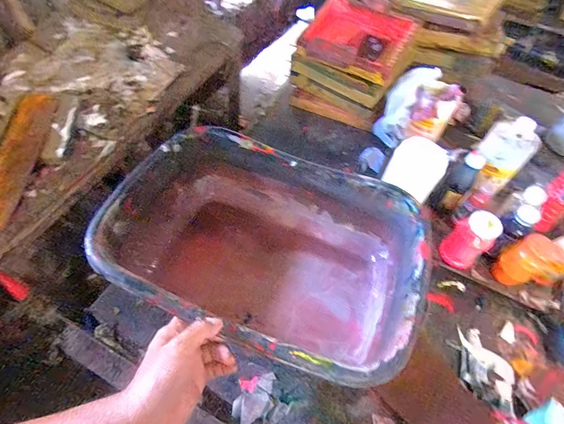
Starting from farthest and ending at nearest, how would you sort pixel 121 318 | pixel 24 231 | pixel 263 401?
pixel 24 231 → pixel 121 318 → pixel 263 401

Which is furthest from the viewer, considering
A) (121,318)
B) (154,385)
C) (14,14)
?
(14,14)

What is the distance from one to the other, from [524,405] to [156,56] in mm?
1601

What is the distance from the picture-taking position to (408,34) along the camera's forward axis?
809 mm

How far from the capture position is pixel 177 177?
0.619m

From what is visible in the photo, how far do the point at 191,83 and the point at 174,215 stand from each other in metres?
0.939

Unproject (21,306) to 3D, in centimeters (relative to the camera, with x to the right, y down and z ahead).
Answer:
(-115.2, 41.9, 147.7)

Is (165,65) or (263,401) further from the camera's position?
(165,65)

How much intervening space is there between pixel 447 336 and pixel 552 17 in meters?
1.584

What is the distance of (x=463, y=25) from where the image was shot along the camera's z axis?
875 millimetres

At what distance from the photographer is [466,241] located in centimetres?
61.3

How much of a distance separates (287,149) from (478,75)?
23.86 inches

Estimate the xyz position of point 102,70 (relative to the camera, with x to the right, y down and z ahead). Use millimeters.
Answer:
(-696, -547, 1296)

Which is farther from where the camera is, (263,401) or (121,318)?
(121,318)

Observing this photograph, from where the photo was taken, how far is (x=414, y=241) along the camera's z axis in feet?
1.673

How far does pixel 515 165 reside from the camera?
0.633 metres

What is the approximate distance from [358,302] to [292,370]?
6.40 inches

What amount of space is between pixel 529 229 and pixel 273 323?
492mm

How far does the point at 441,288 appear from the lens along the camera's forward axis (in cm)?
61.7

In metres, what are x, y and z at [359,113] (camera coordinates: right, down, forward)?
(0.198, -0.251, 0.850)

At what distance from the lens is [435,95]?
756 mm

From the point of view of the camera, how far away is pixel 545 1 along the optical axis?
4.501 ft

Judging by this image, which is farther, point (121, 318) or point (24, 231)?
point (24, 231)
